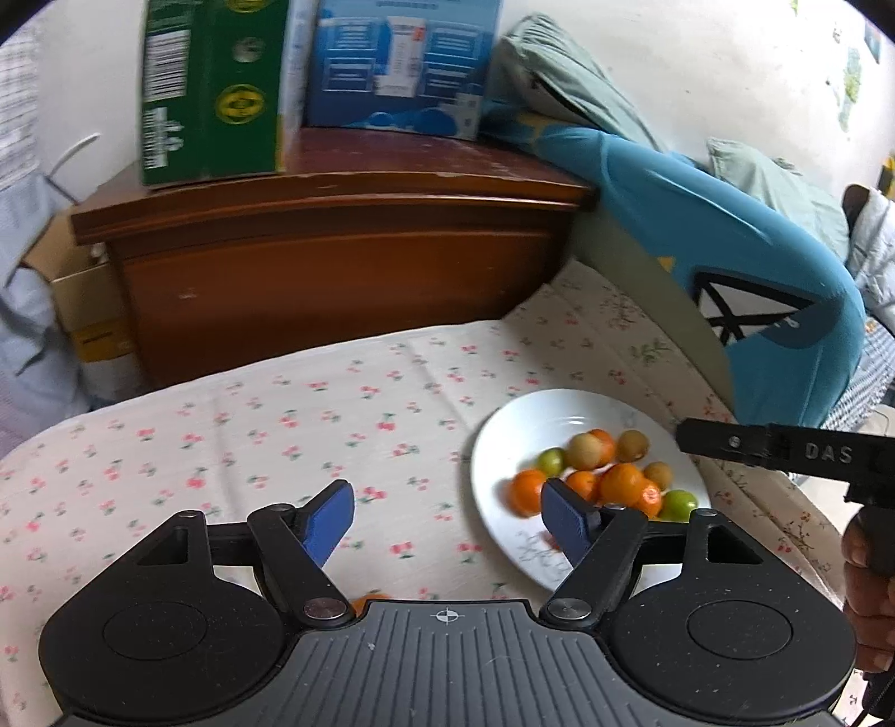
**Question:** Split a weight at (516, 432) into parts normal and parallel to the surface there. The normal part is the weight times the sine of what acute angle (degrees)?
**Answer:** 80

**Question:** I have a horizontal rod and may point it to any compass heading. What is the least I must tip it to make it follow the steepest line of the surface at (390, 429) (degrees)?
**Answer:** 0

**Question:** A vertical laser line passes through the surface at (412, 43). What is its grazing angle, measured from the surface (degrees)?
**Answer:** 2

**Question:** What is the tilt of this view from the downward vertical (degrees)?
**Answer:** 50

